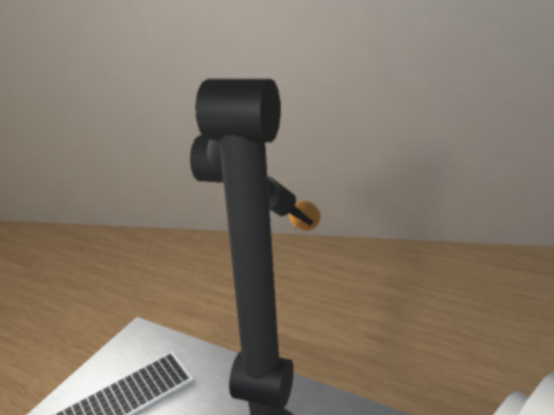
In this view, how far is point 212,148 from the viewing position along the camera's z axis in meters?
0.874

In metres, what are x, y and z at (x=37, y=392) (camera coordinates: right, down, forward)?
(-1.206, 0.935, 2.429)

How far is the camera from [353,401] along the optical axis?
1.126 metres

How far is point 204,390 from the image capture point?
1197mm

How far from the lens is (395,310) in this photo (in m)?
2.721

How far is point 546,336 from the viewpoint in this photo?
2442 mm

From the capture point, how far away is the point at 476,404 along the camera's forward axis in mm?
2129

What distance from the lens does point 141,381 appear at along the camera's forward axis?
1.221 metres

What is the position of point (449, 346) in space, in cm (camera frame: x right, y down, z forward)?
(88.1, 71.4, 244.2)

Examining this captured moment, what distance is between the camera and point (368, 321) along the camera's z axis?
265.9 centimetres

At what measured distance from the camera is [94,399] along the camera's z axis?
1183 mm
